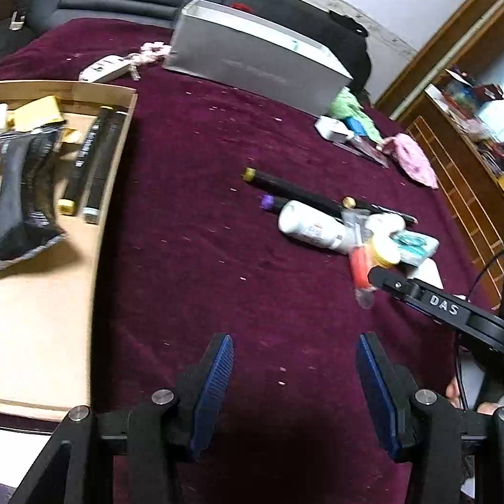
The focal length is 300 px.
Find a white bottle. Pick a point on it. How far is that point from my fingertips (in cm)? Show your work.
Where the fingertips would meet: at (290, 343), depth ≈ 13.1 cm
White bottle: at (299, 221), depth ≈ 26.7 cm
Ahead = object depth - fingertip depth = 26.7 - 13.1 = 13.6 cm
Right of the fingertips ≈ 0.8 cm
Down from the fingertips ≈ -7.6 cm
Straight-line distance = sqrt(ahead^2 + right^2 + down^2) = sqrt(13.6^2 + 0.8^2 + (-7.6)^2) = 15.6 cm
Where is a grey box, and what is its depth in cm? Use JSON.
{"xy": [219, 43], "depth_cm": 32.0}
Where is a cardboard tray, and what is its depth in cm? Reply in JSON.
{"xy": [40, 325], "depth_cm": 13.6}
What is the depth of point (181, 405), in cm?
7.3
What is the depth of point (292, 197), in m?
0.316
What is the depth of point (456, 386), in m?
0.203
